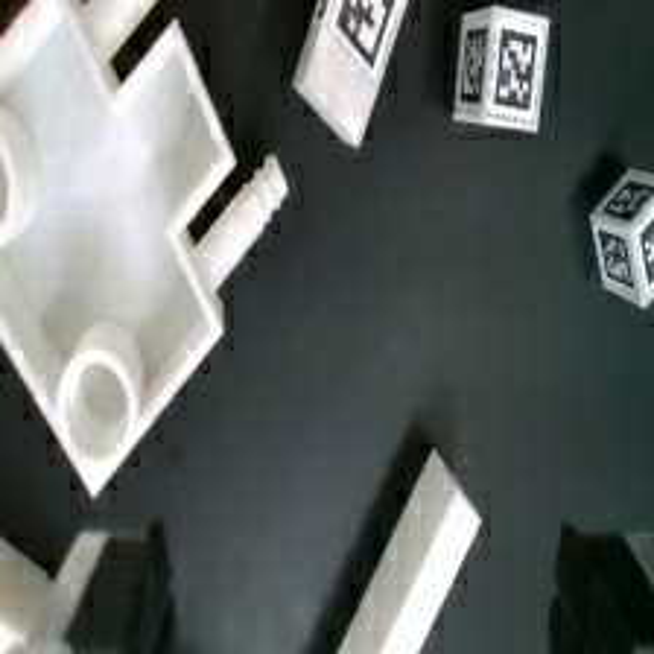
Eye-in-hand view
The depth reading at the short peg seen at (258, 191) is 21.4 cm.
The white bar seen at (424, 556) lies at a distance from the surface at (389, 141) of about 12.9 cm.
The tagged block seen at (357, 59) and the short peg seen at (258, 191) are 5.6 cm apart.
